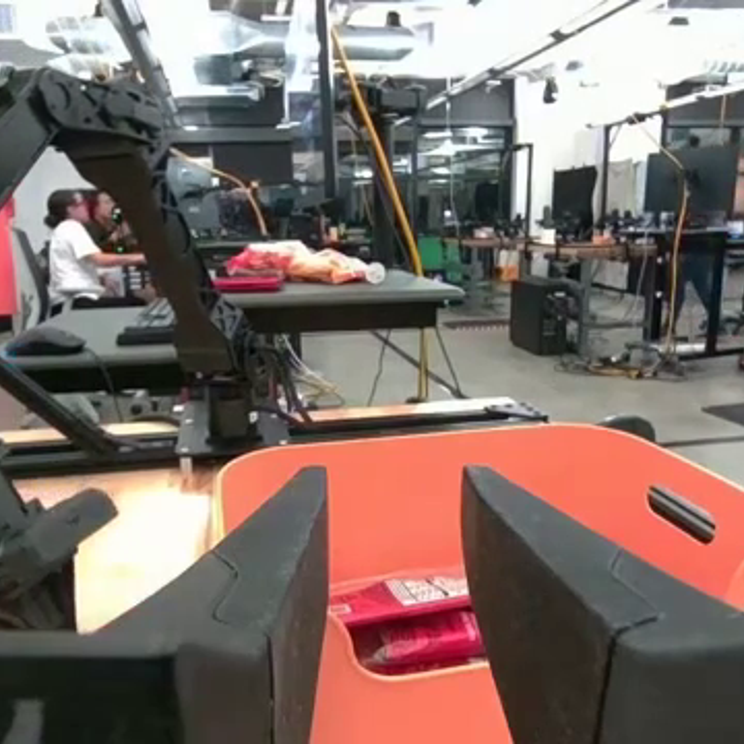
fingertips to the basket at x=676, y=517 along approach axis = 23 cm
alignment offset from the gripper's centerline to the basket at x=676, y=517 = 18 cm to the right, then 16 cm down
